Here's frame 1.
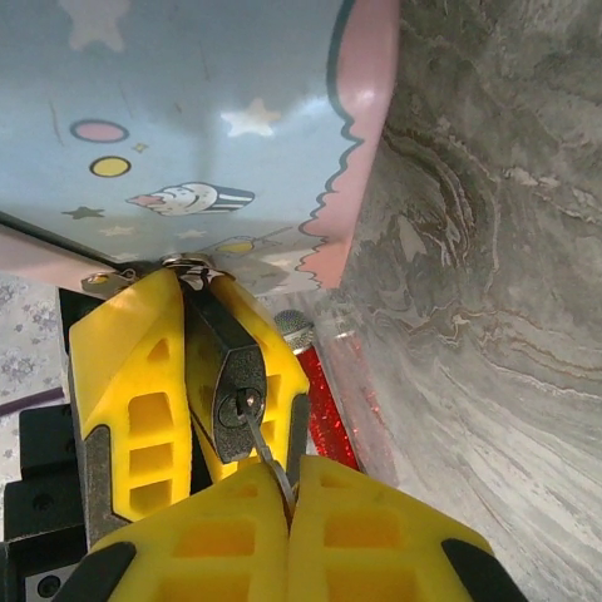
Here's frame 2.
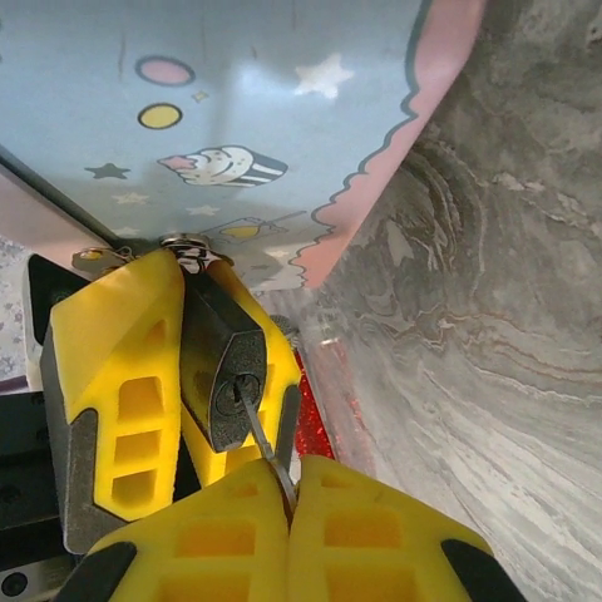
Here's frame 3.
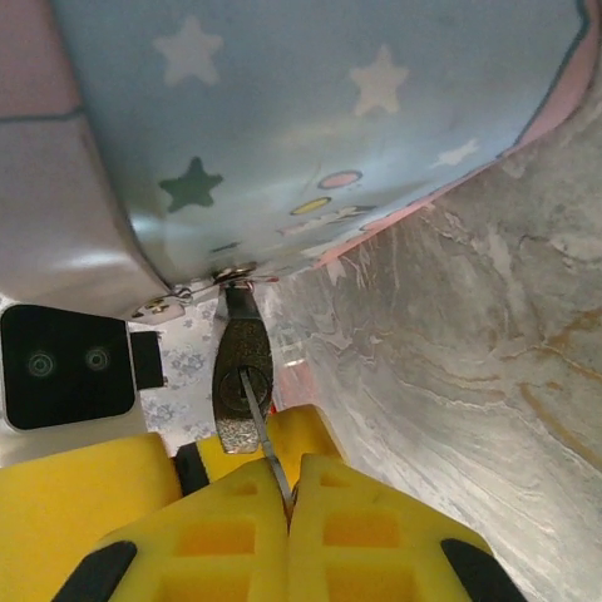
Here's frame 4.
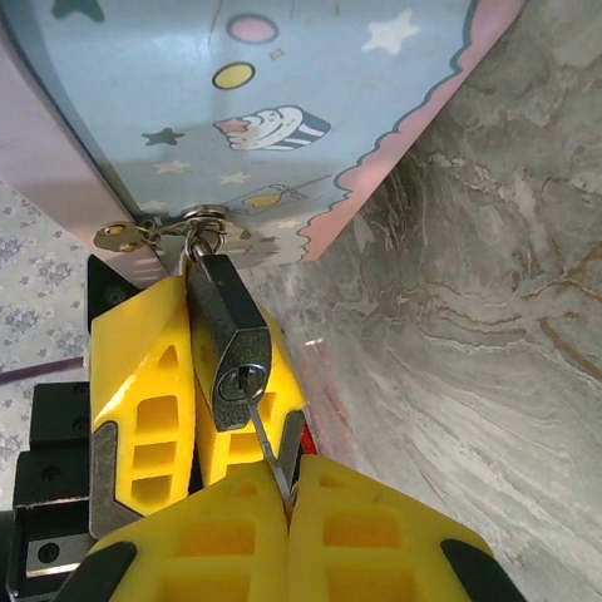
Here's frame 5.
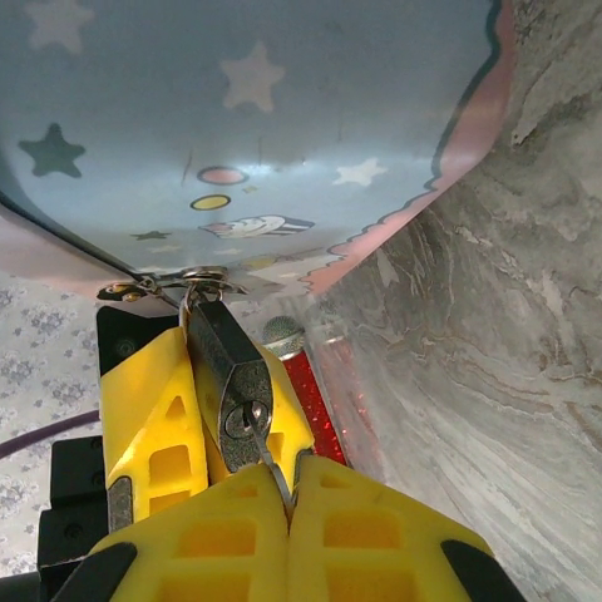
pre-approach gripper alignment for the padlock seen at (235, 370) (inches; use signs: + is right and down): [-0.4, -0.5]
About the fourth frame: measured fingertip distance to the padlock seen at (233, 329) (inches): 1.3
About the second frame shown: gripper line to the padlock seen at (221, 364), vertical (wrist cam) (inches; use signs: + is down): -0.6
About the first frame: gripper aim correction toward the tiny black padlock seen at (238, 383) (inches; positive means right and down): [-0.4, -0.3]
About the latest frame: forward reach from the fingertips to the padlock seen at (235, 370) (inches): 0.9
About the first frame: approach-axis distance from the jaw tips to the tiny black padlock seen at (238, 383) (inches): 0.9
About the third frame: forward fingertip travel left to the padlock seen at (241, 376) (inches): 0.8
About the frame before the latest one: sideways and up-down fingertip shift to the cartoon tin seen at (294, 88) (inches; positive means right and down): [0.0, -2.7]
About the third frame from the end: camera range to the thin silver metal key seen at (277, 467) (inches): 3.4
